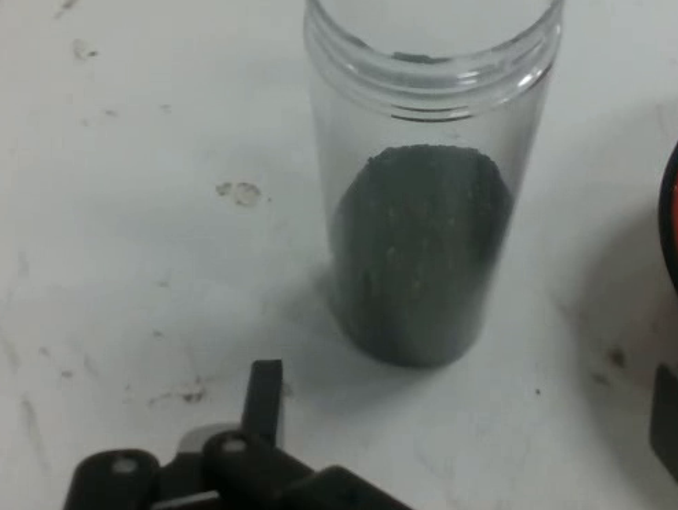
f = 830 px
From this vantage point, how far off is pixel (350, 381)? 33.3 cm
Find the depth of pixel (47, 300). 35.8 cm
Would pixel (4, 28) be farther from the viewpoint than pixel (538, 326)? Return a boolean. True
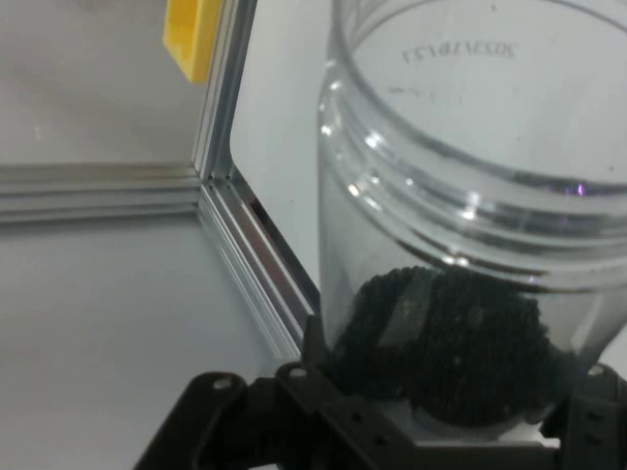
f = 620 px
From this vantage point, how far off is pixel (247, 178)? 74.5 cm
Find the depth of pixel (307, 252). 63.9 cm
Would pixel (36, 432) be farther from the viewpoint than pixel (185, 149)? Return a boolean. False
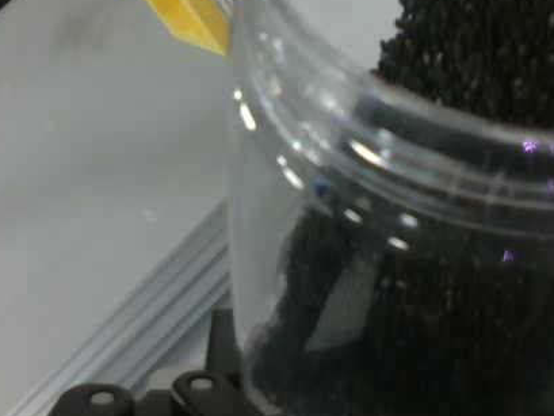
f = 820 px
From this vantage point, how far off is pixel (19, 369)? 107.4 cm
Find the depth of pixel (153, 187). 119.8 cm
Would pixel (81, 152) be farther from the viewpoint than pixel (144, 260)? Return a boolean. True
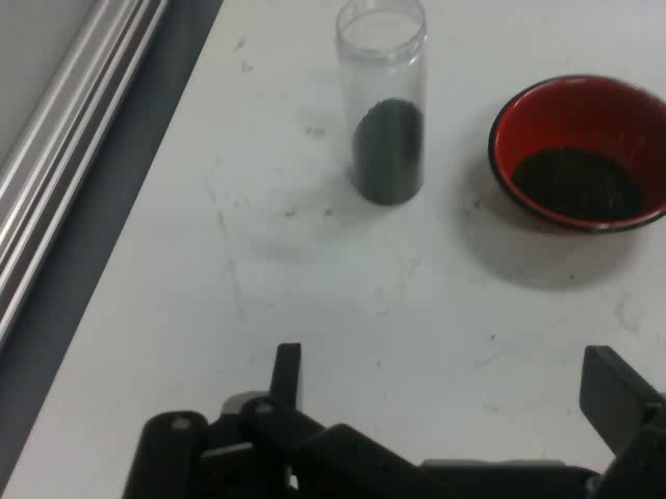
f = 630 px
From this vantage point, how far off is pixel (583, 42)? 63.9 cm
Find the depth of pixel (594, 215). 52.7 cm
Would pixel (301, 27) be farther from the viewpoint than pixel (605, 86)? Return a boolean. True
